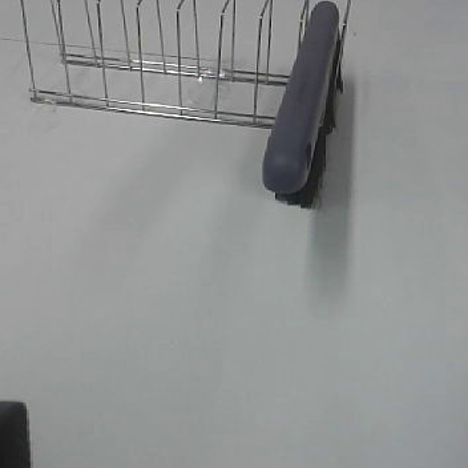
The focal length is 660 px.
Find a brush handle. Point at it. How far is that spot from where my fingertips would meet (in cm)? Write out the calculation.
Where the fingertips would meet: at (255, 446), depth ≈ 12.0 cm
Brush handle: at (299, 117), depth ≈ 42.6 cm
Ahead = object depth - fingertip depth = 42.6 - 12.0 = 30.6 cm
Right of the fingertips ≈ 2.9 cm
Down from the fingertips ≈ -13.1 cm
Distance = sqrt(ahead^2 + right^2 + down^2) = sqrt(30.6^2 + 2.9^2 + (-13.1)^2) = 33.4 cm
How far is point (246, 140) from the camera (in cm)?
63.2
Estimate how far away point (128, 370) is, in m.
0.437
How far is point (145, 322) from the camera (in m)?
0.467
